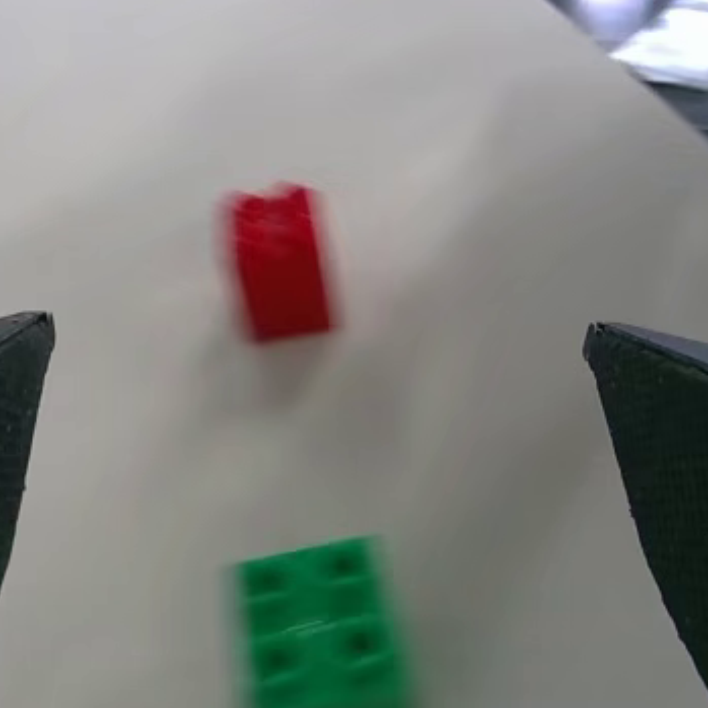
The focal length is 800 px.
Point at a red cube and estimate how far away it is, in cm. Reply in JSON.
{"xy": [280, 264], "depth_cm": 25.7}
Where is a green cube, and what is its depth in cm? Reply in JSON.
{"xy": [319, 656], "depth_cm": 14.9}
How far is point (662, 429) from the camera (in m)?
0.086
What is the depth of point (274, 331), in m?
0.274
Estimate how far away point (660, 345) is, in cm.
8.9
